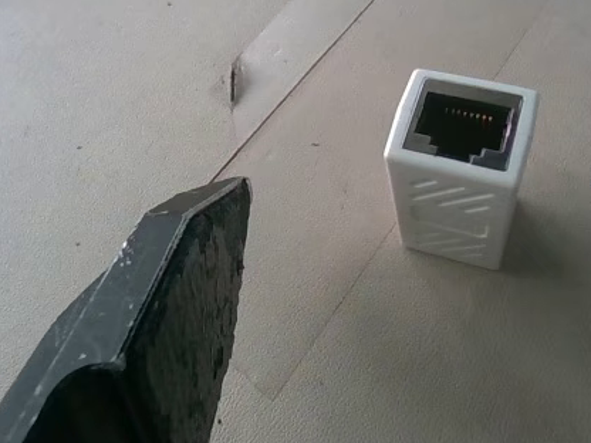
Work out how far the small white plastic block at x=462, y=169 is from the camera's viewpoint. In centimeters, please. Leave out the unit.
9.2
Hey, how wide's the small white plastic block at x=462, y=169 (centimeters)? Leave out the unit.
2.3
